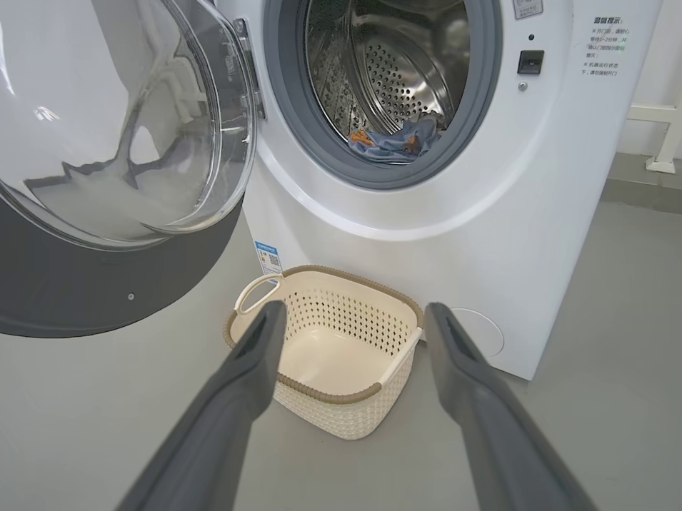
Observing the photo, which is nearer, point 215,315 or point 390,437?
point 390,437

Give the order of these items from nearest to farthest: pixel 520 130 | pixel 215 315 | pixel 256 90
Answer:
pixel 520 130, pixel 256 90, pixel 215 315

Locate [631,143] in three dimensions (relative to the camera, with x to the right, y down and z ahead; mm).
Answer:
(825, -320, 969)

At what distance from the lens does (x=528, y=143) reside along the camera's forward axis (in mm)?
362

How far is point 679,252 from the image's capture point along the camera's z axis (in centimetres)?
77.2

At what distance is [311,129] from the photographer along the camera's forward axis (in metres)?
0.536

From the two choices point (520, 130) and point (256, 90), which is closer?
point (520, 130)

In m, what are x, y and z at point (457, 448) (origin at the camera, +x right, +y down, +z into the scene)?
(0.156, 0.259, 0.469)

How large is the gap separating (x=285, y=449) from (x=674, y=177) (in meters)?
1.164

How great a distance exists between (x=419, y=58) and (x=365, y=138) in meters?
0.243

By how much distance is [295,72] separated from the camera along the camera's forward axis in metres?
0.514

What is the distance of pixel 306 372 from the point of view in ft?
1.986

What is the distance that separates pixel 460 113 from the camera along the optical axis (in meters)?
0.385

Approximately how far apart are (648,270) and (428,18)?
0.689 meters

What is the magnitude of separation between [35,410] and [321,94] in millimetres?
716

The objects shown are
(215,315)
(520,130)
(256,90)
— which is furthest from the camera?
(215,315)

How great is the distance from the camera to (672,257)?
758 millimetres

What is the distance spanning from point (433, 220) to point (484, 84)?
17.7 centimetres

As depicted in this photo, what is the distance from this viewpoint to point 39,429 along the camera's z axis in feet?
1.803

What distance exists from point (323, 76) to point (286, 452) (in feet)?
1.917

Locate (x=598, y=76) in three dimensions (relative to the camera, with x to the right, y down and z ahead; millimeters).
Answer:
(220, -153, 291)

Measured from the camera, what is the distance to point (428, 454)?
0.466m

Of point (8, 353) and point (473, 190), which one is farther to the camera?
point (8, 353)
